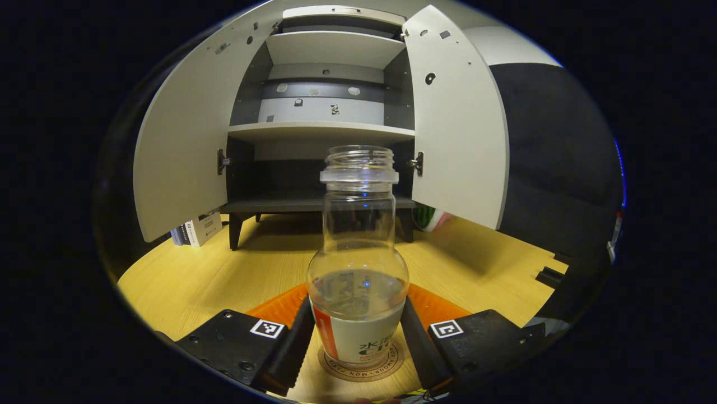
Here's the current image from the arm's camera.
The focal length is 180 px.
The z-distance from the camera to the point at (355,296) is 8.6 centimetres.
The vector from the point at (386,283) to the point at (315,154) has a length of 57.1 centimetres.
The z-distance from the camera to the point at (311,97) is 54.1 centimetres.
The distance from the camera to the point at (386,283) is 9.0 centimetres.
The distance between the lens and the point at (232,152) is 34.0 centimetres.
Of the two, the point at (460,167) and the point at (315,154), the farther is the point at (315,154).
